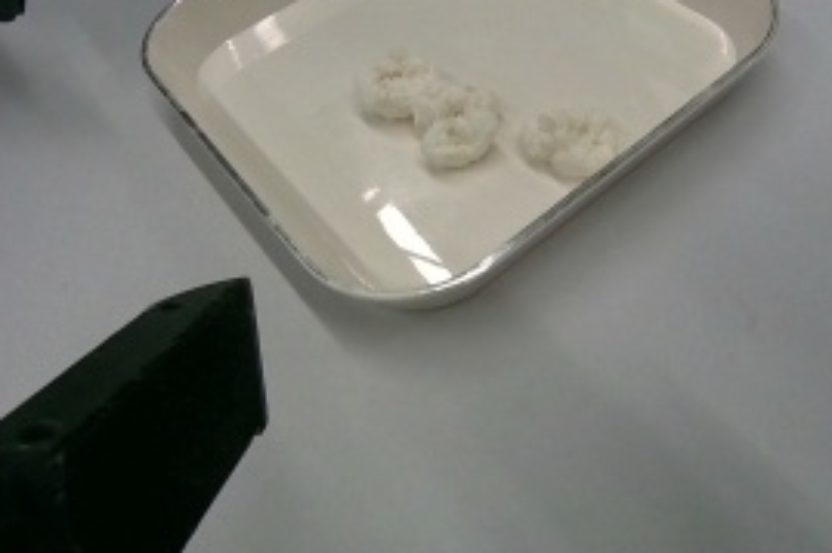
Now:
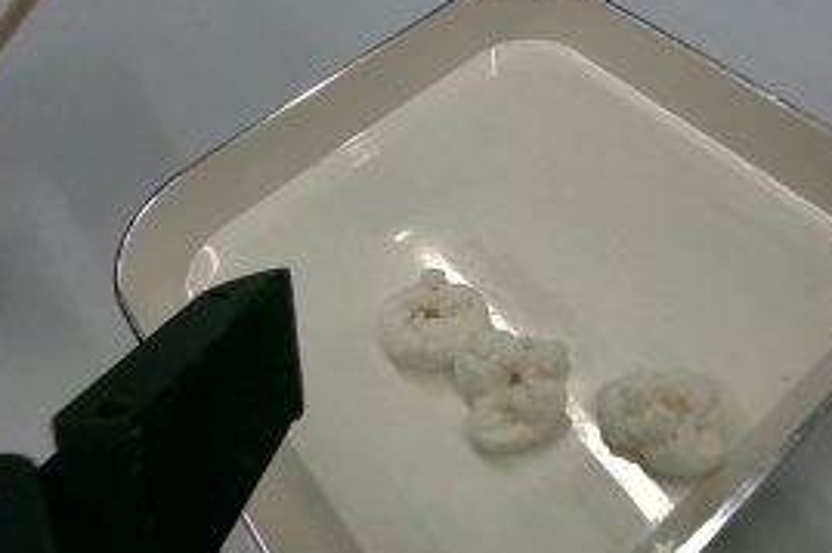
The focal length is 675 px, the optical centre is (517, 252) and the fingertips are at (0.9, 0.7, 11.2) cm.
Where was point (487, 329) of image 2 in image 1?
[437, 80]
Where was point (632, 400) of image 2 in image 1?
[545, 123]
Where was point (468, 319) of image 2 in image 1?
[424, 78]
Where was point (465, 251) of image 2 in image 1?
[425, 49]
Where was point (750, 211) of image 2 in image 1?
[646, 18]
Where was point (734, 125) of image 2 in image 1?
out of view
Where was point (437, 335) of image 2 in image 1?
[399, 87]
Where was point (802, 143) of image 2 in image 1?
out of view
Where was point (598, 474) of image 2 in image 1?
[517, 180]
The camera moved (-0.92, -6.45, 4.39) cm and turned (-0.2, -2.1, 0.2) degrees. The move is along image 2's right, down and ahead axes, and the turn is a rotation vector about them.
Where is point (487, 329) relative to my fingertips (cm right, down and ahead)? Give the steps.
In image 1: (437, 80)
Lens distortion: small
With the camera's turn undone = (437, 80) rotated by (0.2, 2.1, -0.2) degrees = (461, 78)
Shift in y = 78 - 329 = -251 px
Pixels from centre = 78 - 252 = -174 px
Depth = (focal length * move down - pixels from centre * move ahead) / shift = (675 * (-6.45) - (-174) * 4.39) / (-251) = (-4353.75 - (-763.86)) / (-251) = -3589.89 / (-251) = 14.3 cm
Right of the camera = (x - centre x) * depth / focal length = (487 - 517) * 14.3 / 675 = -0.6 cm
Down from the camera = (y - centre y) * depth / focal length = (329 - 252) * 14.3 / 675 = 1.6 cm
Offset = (right, down, depth) - fingertips = (-0.6, 1.6, 14.3) - (0.9, 0.7, 11.2) = (-1.5, 0.9, 3.1) cm
Is that point where the fingertips would close? no
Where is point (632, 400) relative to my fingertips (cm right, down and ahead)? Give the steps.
In image 1: (545, 123)
Lens distortion: small
With the camera's turn undone = (545, 123) rotated by (0.2, 2.1, -0.2) degrees = (569, 120)
Shift in y = 120 - 400 = -280 px
Pixels from centre = 120 - 252 = -132 px
Depth = (focal length * move down - pixels from centre * move ahead) / shift = (675 * (-6.45) - (-132) * 4.39) / (-280) = (-4353.75 - (-579.48)) / (-280) = -3774.27 / (-280) = 13.5 cm
Right of the camera = (x - centre x) * depth / focal length = (632 - 517) * 13.5 / 675 = 2.3 cm
Down from the camera = (y - centre y) * depth / focal length = (400 - 252) * 13.5 / 675 = 3.0 cm
Offset = (right, down, depth) - fingertips = (2.3, 3.0, 13.5) - (0.9, 0.7, 11.2) = (1.4, 2.3, 2.3) cm
Is that point where the fingertips would close? no
